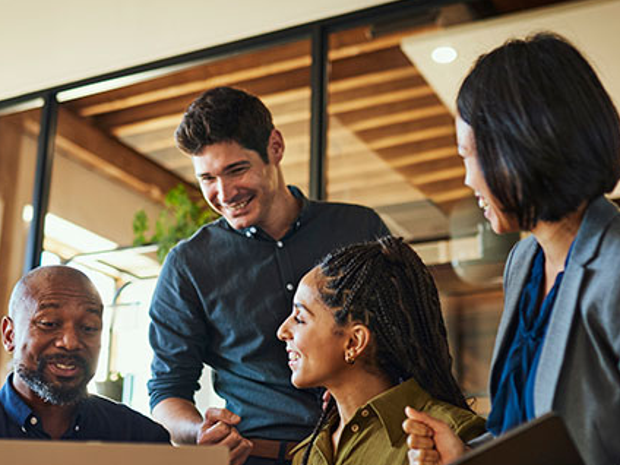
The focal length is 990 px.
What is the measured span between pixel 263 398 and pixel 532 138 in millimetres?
1154

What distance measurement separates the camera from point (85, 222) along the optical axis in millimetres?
4019

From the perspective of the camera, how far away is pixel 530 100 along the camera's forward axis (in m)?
1.28

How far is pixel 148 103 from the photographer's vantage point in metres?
4.01

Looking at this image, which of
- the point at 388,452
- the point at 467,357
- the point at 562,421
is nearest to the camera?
the point at 562,421

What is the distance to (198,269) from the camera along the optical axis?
239cm

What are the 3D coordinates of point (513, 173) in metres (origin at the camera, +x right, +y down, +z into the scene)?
(0.27, -0.08, 1.28)

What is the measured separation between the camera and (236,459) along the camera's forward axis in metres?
1.79

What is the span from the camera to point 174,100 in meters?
3.94

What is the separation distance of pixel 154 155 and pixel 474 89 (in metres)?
2.75

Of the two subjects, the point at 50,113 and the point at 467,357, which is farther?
the point at 50,113

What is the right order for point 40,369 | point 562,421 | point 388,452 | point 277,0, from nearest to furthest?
point 562,421, point 388,452, point 40,369, point 277,0

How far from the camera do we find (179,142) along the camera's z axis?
2.45m

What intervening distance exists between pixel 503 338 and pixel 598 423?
26 cm

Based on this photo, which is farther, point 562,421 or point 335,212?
point 335,212

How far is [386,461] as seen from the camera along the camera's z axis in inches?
65.8

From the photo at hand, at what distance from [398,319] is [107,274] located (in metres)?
2.14

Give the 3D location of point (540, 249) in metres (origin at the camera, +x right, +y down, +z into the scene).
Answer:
(0.34, 0.02, 1.46)

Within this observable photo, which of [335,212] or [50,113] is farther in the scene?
[50,113]

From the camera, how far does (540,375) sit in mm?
1251

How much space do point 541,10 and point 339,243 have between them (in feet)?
4.18

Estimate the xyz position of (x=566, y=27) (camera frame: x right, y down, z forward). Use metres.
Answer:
(0.80, -0.64, 3.11)

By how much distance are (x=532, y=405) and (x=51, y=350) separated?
3.93ft
